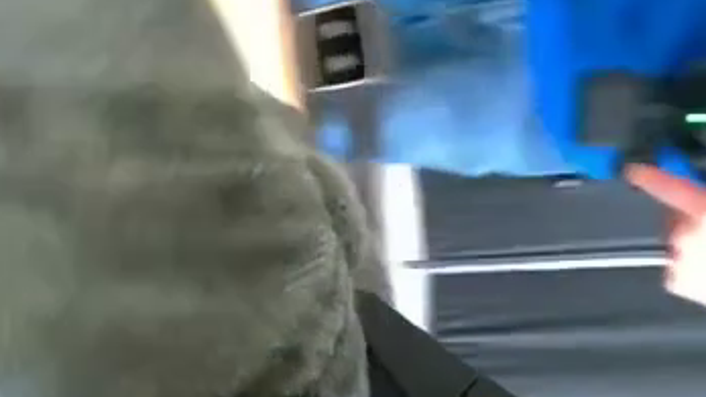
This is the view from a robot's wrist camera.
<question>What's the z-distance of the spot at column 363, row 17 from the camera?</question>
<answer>0.361 m</answer>
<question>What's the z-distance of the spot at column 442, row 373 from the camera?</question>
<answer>0.076 m</answer>
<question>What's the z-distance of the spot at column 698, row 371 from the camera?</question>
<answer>1.668 m</answer>
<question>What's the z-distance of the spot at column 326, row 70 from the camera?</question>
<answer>0.372 m</answer>
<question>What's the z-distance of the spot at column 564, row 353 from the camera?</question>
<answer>1.837 m</answer>
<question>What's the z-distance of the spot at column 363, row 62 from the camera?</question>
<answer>0.362 m</answer>
